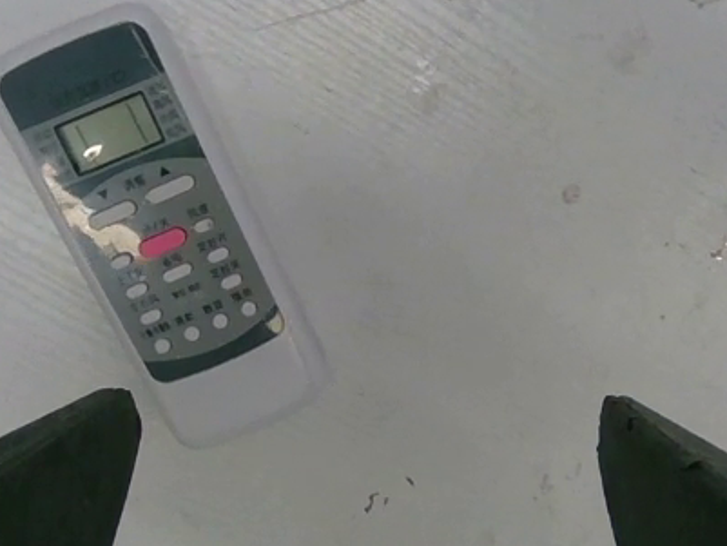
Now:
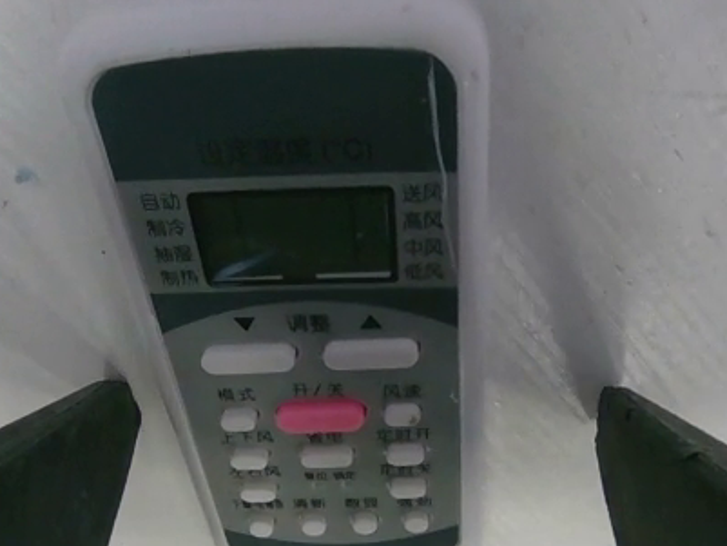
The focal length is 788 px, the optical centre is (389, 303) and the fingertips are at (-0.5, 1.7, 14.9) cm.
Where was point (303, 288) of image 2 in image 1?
[123, 162]
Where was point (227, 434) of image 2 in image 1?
[118, 275]
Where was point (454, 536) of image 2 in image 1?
[277, 315]
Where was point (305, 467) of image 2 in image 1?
[168, 284]
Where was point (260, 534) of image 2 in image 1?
[163, 351]
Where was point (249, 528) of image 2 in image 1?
[156, 349]
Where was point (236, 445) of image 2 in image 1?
[126, 284]
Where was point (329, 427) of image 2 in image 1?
[168, 247]
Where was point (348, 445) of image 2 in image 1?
[187, 261]
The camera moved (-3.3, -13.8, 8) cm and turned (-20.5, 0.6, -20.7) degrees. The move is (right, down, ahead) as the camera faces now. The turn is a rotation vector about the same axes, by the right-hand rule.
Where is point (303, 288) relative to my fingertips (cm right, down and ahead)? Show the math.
Same point in image 1: (123, 162)
Lens distortion: small
Corrected for the turn = (123, 162) rotated by (20.5, -0.6, 20.7) degrees = (203, -268)
Parallax in y = -268 − 288 = -556 px
Pixels from centre = -268 − 303 = -571 px
Depth = (focal length × move down − pixels from centre × move ahead) ÷ parallax = (788 × (-13.8) − (-571) × 8) ÷ (-556) = (-10874.4 − (-4568)) ÷ (-556) = -6306.4 ÷ (-556) = 11.3 cm
Right of the camera = (x − centre x) × depth ÷ focal length = (303 − 389) × 11.3 ÷ 788 = -1.2 cm
Down from the camera = (y − centre y) × depth ÷ focal length = (288 − 303) × 11.3 ÷ 788 = -0.2 cm
From the fingertips = (right, down, depth) − fingertips = (-1.2, -0.2, 11.3) − (-0.5, 1.7, 14.9) = (-0.7, -1.9, -3.6) cm
Would the fingertips close on that exact spot? no
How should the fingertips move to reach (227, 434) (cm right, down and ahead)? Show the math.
Same point in image 1: (118, 275)
Lens distortion: small
Corrected for the turn = (118, 275) rotated by (20.5, -0.6, 20.7) degrees = (165, -129)
Parallax in y = -129 − 434 = -563 px
Pixels from centre = -129 − 303 = -432 px
Depth = (focal length × move down − pixels from centre × move ahead) ÷ parallax = (788 × (-13.8) − (-432) × 8) ÷ (-563) = (-10874.4 − (-3456)) ÷ (-563) = -7418.4 ÷ (-563) = 13.2 cm
Right of the camera = (x − centre x) × depth ÷ focal length = (227 − 389) × 13.2 ÷ 788 = -2.7 cm
Down from the camera = (y − centre y) × depth ÷ focal length = (434 − 303) × 13.2 ÷ 788 = 2.2 cm
From the fingertips = (right, down, depth) − fingertips = (-2.7, 2.2, 13.2) − (-0.5, 1.7, 14.9) = (-2.2, 0.5, -1.7) cm
Would the fingertips close on that exact spot? maybe
